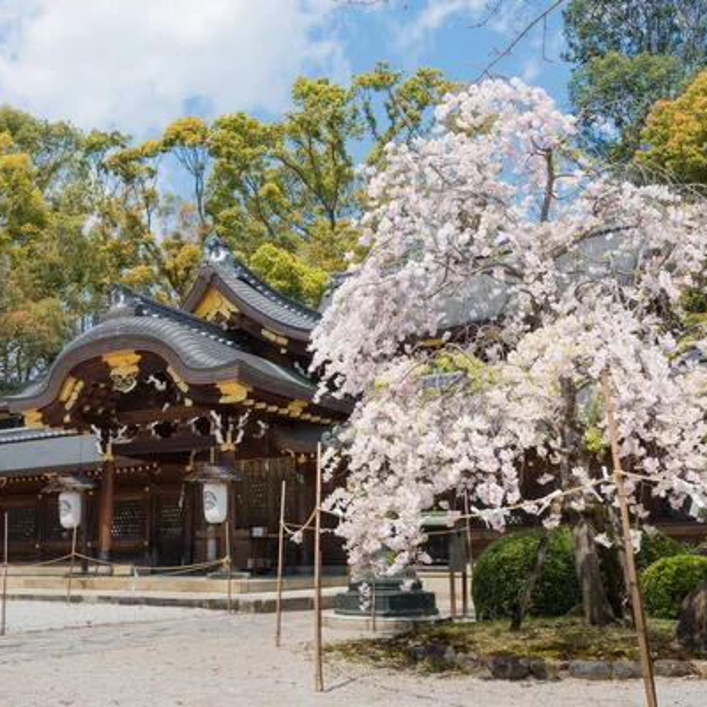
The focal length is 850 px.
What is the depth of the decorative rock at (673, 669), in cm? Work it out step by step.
Opposite edges: (653, 668), (694, 668)
Physical span: about 31.1 cm
Apparent span = 694 - 653 = 41 px
Depth = focal length * physical span / apparent span = 850 * 31.1 / 41 = 644.8 cm
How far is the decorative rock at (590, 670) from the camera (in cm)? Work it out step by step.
Opposite edges: (567, 669), (612, 671)
Physical span: about 34.4 cm
Apparent span = sqrt((612 - 567)^2 + (671 - 669)^2) = 45 px
Depth = focal length * physical span / apparent span = 850 * 34.4 / 45 = 649.8 cm
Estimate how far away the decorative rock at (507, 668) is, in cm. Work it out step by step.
Opposite edges: (489, 664), (530, 670)
Physical span: about 33.4 cm
Apparent span = sqrt((530 - 489)^2 + (670 - 664)^2) = 41 px
Depth = focal length * physical span / apparent span = 850 * 33.4 / 41 = 692.4 cm
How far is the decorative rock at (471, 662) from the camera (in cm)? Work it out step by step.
Opposite edges: (453, 661), (488, 665)
Physical span: about 29.9 cm
Apparent span = sqrt((488 - 453)^2 + (665 - 661)^2) = 35 px
Depth = focal length * physical span / apparent span = 850 * 29.9 / 35 = 726.1 cm
